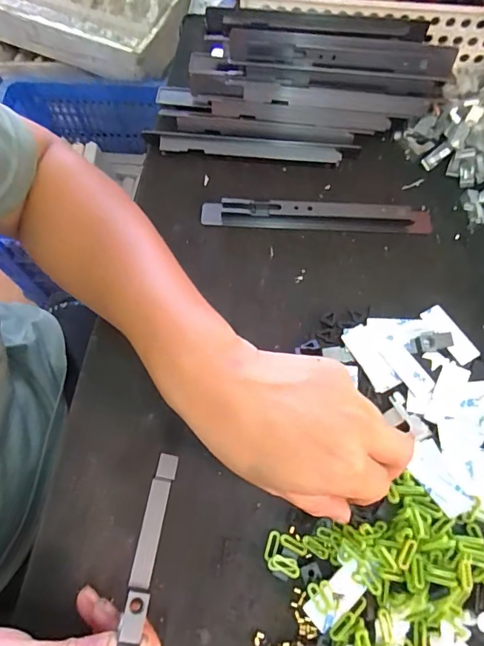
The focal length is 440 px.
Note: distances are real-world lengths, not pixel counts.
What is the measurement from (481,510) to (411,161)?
1.046 feet

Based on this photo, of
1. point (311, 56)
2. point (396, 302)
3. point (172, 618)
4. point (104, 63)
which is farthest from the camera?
point (104, 63)

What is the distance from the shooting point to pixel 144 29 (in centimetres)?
81.6

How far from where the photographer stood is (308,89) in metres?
0.418

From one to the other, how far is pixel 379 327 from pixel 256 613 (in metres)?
0.223

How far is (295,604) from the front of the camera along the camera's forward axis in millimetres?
289

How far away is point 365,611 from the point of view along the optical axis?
0.924 ft

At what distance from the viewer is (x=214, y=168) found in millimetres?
423

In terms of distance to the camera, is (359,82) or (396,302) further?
(359,82)

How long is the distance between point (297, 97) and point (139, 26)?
22.68 inches

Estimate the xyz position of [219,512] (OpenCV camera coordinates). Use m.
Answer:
(-0.016, 0.136, 0.315)

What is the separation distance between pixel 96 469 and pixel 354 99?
0.399 metres

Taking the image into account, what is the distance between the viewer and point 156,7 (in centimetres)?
79.5

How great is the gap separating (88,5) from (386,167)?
0.743 meters

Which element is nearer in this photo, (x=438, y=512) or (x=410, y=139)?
(x=438, y=512)

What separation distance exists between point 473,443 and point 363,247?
185 millimetres

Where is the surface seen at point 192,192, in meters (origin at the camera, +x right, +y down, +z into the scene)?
(-0.048, -0.127, 0.424)

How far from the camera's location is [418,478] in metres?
0.307

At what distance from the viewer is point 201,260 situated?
1.299 ft

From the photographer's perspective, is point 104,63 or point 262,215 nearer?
point 262,215

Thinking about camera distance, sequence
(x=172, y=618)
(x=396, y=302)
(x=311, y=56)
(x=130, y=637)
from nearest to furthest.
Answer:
(x=130, y=637) < (x=172, y=618) < (x=396, y=302) < (x=311, y=56)

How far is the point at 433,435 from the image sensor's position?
1.044ft

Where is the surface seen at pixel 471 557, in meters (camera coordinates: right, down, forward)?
(0.146, 0.149, 0.278)
